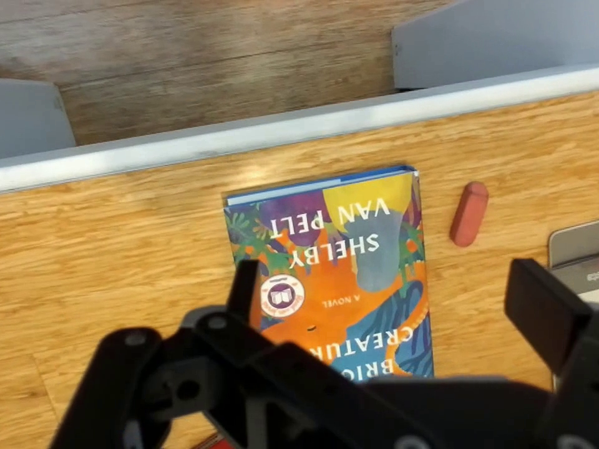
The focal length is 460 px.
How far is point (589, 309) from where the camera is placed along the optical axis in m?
0.125

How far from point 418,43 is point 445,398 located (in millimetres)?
941

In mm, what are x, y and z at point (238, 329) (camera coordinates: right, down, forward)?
(-15, 26, 112)

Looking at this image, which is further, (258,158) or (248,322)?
(258,158)

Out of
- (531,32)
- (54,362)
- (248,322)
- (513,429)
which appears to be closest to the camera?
(513,429)

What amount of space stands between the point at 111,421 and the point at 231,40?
3.462ft

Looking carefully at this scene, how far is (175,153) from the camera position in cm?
36.9

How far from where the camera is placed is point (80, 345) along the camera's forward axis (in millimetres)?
394

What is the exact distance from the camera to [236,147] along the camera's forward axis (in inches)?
14.73

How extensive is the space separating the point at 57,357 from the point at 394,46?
0.957m

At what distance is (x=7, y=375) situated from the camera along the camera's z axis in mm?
393

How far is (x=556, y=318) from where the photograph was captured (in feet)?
0.423

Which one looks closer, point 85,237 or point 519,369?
point 85,237

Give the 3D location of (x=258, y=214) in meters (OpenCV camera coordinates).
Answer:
(-0.032, -0.007, 0.346)

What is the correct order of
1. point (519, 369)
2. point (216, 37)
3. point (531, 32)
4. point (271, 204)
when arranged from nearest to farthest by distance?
point (271, 204), point (519, 369), point (531, 32), point (216, 37)

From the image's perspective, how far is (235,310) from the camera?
0.409 feet

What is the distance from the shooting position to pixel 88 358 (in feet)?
1.305

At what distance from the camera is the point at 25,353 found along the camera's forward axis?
1.279ft

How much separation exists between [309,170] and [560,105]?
0.228 m

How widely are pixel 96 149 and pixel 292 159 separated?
159mm

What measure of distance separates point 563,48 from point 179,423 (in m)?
0.575

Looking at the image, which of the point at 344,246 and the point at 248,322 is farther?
the point at 344,246

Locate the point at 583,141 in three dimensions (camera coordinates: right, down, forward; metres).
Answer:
(0.256, -0.075, 0.415)
